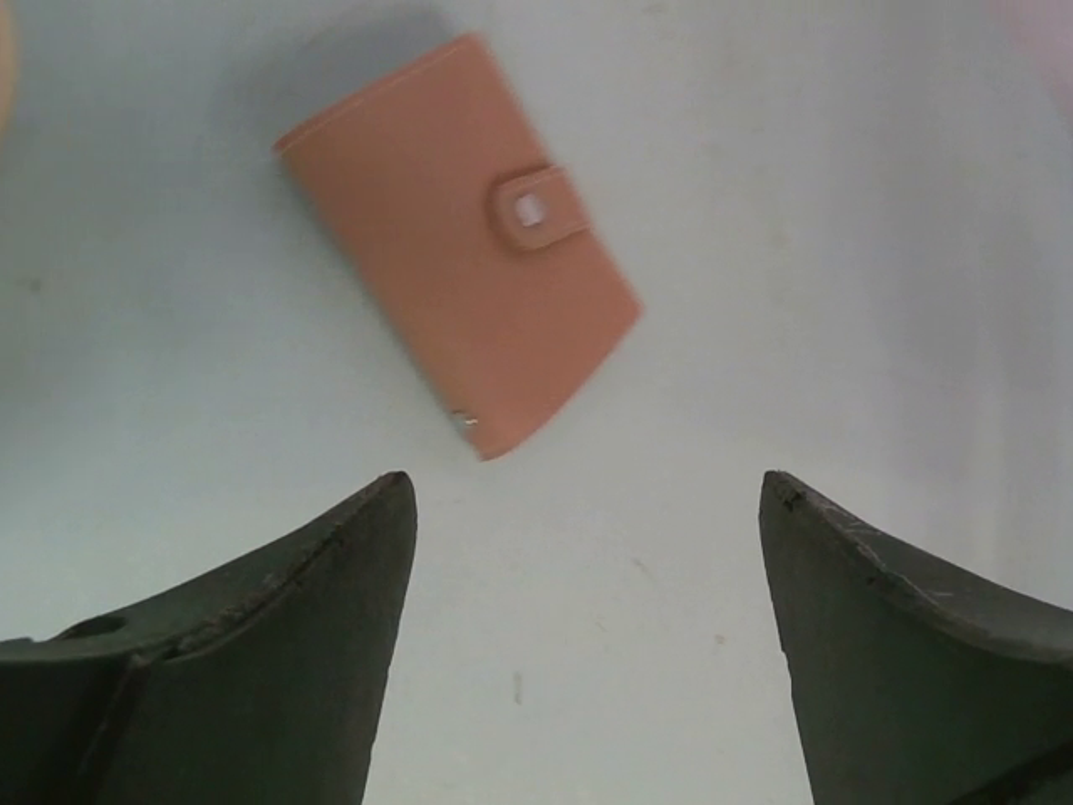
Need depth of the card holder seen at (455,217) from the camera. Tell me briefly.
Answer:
Roughly 20.3cm from the viewpoint.
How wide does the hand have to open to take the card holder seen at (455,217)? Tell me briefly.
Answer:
roughly 10.3cm
